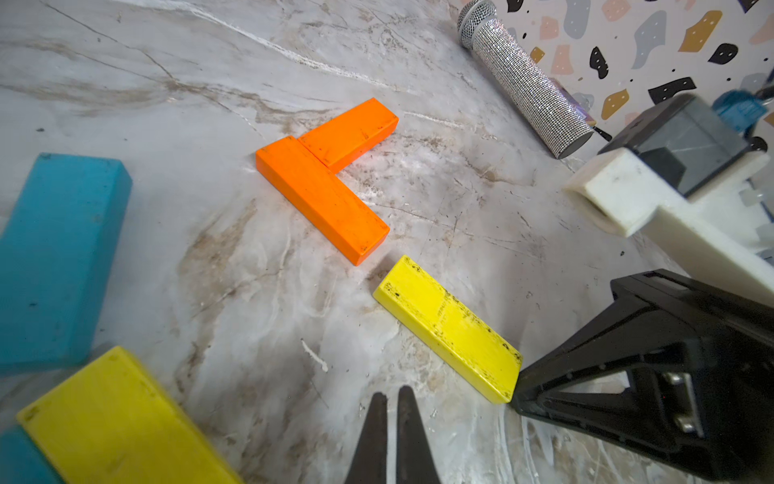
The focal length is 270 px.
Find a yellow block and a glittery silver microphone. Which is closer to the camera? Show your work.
Yellow block: pixel (474, 350), depth ≈ 14.9 cm
Glittery silver microphone: pixel (552, 115), depth ≈ 30.1 cm
Compare the depths: 14.9 < 30.1
Answer: yellow block
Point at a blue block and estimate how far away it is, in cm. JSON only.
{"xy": [60, 236], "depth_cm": 11.2}
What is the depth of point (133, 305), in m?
0.120
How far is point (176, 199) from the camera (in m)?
0.148
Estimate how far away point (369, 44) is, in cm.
29.8
